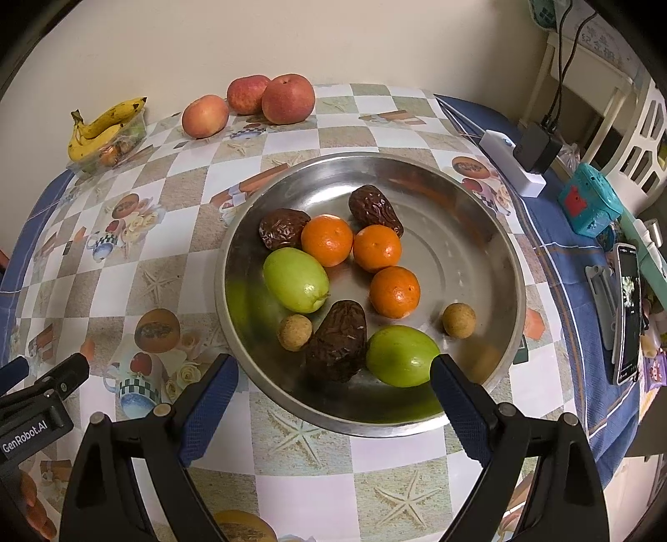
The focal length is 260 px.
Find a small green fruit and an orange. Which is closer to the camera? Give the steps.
Small green fruit: at (399, 354), depth ≈ 13.9 cm
Orange: at (394, 292), depth ≈ 16.3 cm
Compare the depths: 13.9 < 16.3
Answer: small green fruit
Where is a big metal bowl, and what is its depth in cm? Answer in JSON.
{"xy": [459, 253], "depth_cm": 20.8}
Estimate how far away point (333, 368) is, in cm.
14.1
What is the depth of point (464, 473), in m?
0.130
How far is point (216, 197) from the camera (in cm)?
24.0
